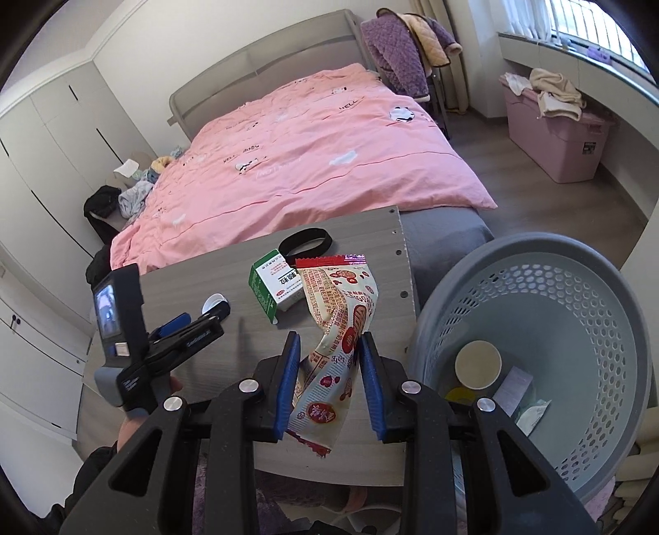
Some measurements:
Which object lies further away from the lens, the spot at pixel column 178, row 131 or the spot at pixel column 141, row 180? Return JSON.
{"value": "spot at pixel column 178, row 131"}
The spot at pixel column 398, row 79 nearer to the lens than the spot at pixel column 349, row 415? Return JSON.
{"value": false}
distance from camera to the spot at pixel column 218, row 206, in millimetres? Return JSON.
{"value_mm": 689}
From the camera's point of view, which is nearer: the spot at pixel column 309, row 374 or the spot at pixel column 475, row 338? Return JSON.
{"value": "spot at pixel column 309, row 374"}
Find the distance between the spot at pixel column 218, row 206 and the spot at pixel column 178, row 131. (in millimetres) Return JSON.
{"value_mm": 2358}
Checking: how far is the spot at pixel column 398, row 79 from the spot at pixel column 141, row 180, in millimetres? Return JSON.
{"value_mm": 2126}
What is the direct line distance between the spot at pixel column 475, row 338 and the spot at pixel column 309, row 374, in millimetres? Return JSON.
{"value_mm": 306}
